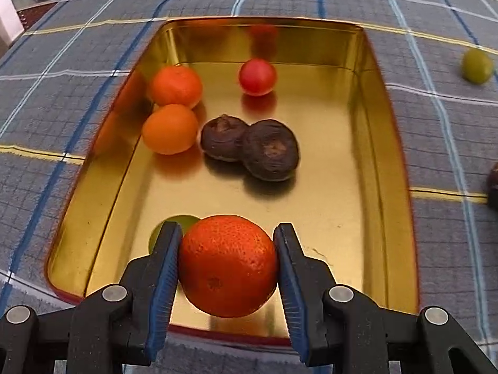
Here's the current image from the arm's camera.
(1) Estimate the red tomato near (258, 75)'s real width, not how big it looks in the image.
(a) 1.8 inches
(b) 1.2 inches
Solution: b
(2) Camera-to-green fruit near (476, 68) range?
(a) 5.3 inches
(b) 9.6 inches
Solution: b
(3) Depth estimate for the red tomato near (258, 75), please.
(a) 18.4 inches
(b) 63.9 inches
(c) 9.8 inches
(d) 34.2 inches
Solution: c
